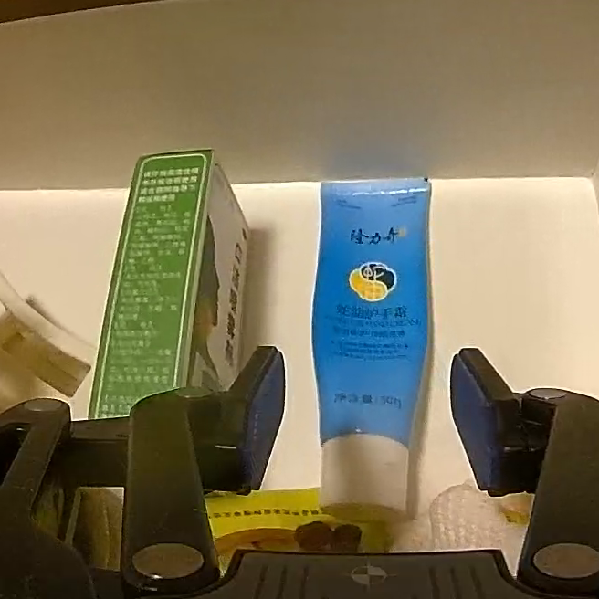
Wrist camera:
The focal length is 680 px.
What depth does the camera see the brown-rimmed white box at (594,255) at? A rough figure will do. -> From where the picture was taken, the brown-rimmed white box at (594,255) is about 26 centimeters away.
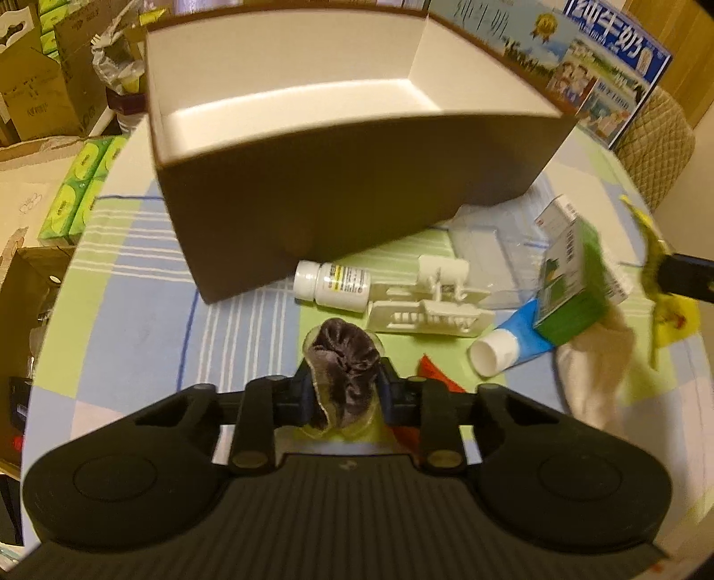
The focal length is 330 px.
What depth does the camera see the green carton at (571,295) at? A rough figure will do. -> From where the picture was taken, the green carton at (571,295) is about 20 centimeters away.
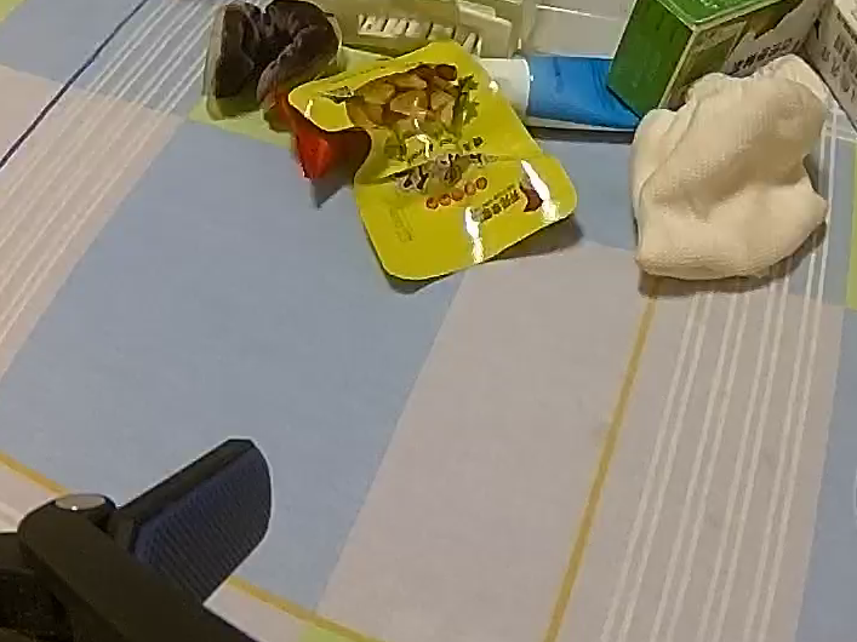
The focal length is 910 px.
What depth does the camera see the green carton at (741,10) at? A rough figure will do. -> From where the picture was taken, the green carton at (741,10) is about 37 centimeters away.
